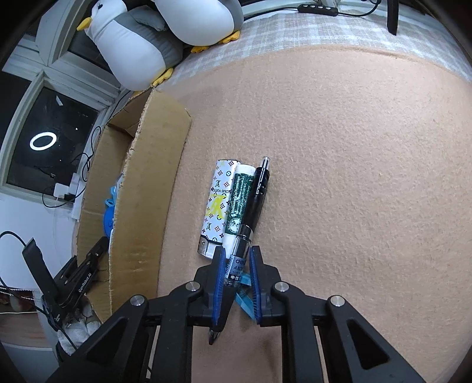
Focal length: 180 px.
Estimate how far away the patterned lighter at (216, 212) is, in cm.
14.6
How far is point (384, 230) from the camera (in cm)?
8.9
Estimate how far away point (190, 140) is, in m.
0.19
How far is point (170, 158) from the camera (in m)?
0.17
